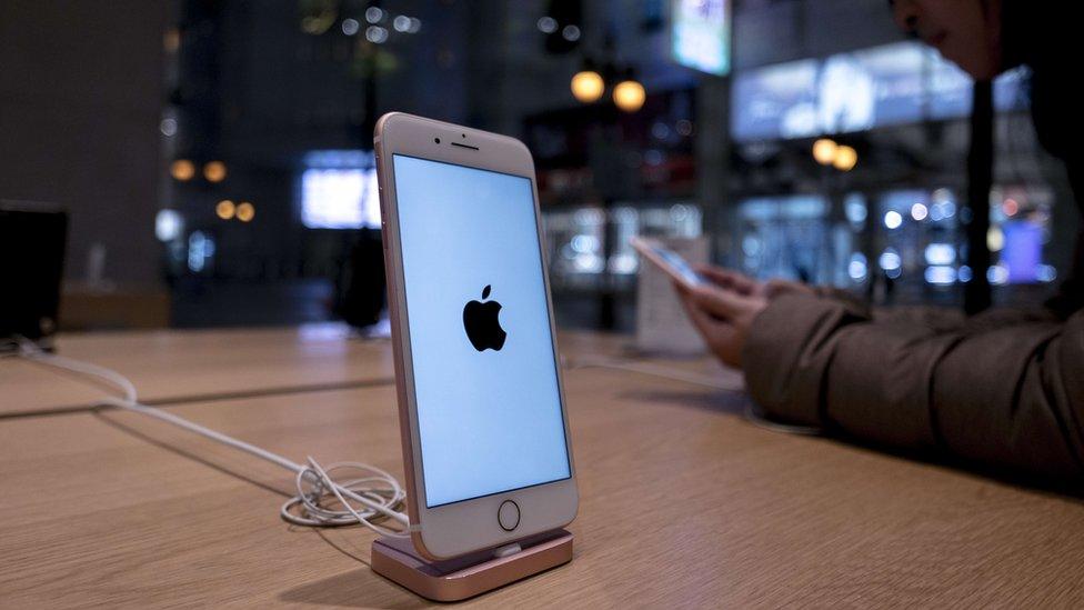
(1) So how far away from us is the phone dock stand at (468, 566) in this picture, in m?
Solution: approximately 0.308 metres
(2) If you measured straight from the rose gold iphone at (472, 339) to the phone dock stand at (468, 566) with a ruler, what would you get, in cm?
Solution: approximately 8.0 centimetres
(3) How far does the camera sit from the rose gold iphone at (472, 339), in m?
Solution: approximately 0.331 metres
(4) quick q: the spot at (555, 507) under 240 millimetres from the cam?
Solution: no
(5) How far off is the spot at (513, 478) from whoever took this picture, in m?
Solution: approximately 0.327 metres
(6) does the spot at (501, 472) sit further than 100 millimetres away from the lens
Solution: yes
